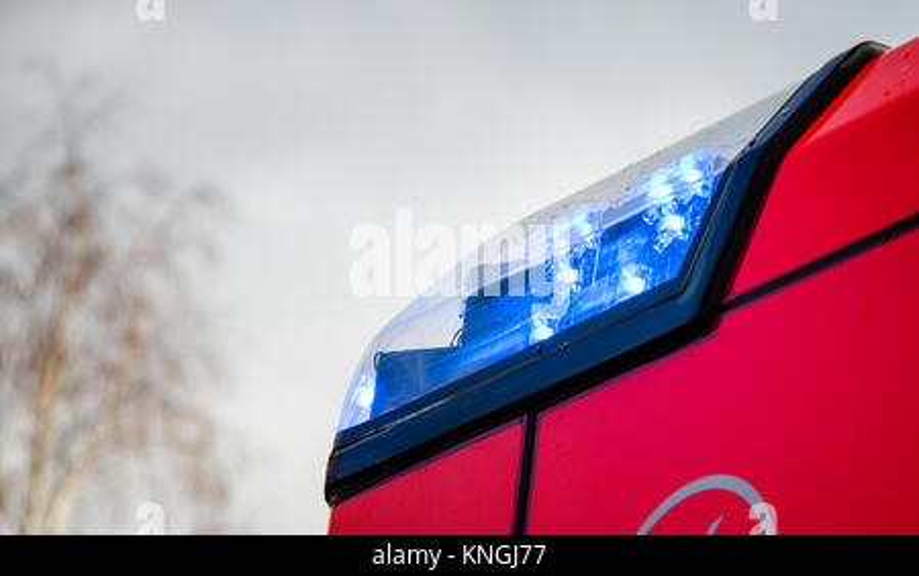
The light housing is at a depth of 1.22m.
